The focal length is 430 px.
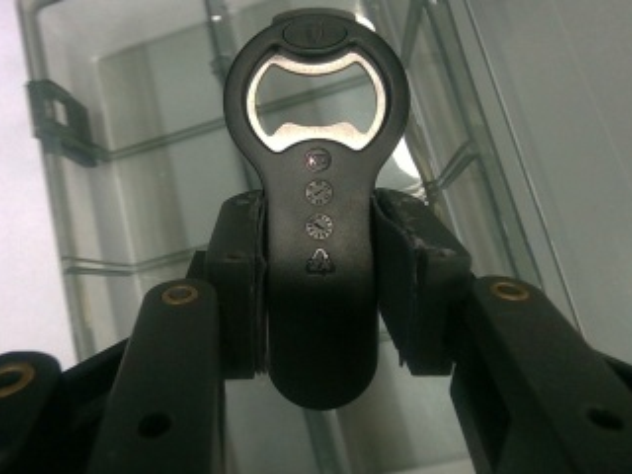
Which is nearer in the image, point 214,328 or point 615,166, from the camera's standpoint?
point 214,328

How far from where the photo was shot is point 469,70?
169 mm

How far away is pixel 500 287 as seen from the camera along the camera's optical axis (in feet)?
0.249

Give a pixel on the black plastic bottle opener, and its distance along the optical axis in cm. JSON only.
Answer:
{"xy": [318, 210], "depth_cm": 8.9}

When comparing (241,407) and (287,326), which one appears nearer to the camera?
(287,326)

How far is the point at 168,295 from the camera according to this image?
71 millimetres

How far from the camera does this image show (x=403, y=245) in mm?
79

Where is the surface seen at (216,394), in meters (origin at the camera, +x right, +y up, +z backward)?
(-0.012, -0.020, -0.053)

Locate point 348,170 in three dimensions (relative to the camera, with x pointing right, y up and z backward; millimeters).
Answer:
(7, 14, -90)

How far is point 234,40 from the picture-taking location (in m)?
0.179

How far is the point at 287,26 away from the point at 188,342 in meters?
0.069

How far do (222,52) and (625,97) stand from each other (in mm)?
155

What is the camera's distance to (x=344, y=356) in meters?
0.088

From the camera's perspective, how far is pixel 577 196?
16.0 centimetres

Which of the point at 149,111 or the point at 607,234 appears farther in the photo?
the point at 149,111

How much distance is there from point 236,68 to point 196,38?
0.108 m

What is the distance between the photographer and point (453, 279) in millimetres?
75

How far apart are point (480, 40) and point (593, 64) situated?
0.135ft
